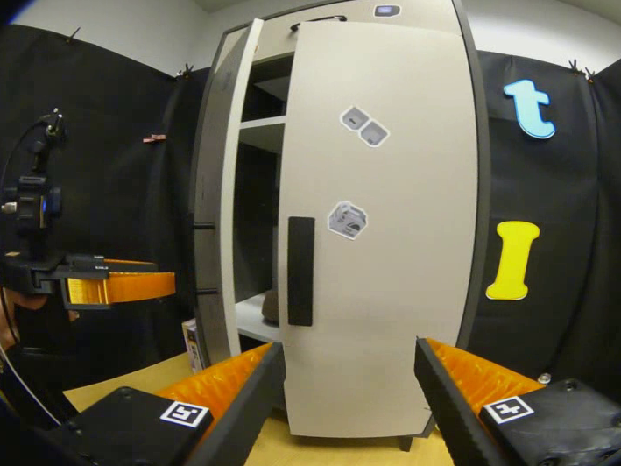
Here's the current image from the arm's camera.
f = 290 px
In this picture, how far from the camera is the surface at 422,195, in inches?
13.2 inches

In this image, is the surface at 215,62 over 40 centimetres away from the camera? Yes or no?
yes

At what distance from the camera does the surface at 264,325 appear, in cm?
55.5 centimetres

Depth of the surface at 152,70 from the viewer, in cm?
102.3 centimetres

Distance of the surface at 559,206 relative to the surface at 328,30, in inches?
36.2 inches

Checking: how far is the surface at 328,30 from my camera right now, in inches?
13.5 inches

